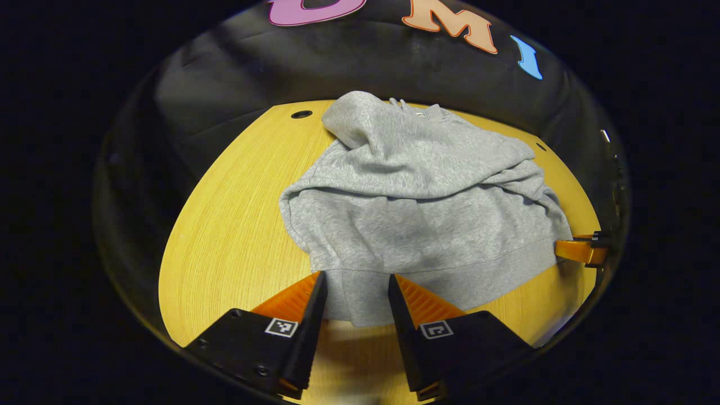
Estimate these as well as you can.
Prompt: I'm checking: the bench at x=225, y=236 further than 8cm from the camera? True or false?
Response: true

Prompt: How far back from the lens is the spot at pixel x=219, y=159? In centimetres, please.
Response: 26.7cm or so.

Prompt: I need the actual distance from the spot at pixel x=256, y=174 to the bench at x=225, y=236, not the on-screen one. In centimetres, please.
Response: About 11.5cm apart.

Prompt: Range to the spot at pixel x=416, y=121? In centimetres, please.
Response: The spot at pixel x=416, y=121 sits about 22.9cm away.

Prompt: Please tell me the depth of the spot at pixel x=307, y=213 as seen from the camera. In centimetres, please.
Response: The depth is 17.0cm.

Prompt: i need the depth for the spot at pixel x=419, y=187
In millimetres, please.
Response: I'd estimate 179mm.

